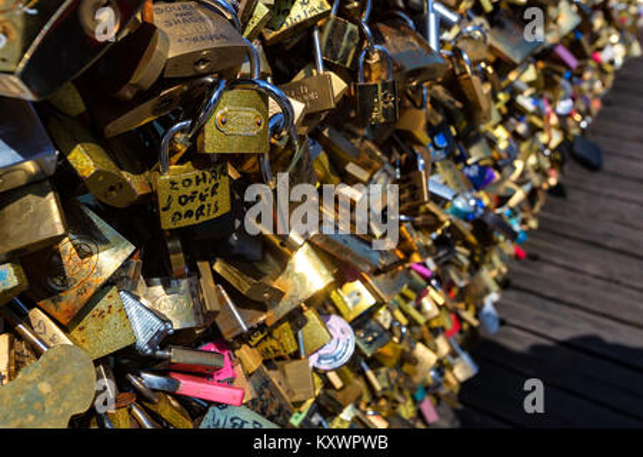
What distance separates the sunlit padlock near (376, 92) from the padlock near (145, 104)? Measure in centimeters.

19 centimeters.

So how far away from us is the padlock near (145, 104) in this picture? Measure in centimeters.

50 centimeters.

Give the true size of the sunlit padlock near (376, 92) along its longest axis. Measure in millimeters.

50 millimeters.

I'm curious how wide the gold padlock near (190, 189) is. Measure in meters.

0.04 meters.

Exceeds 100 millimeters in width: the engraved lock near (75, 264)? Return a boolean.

False

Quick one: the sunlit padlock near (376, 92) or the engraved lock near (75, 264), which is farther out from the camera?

The sunlit padlock.

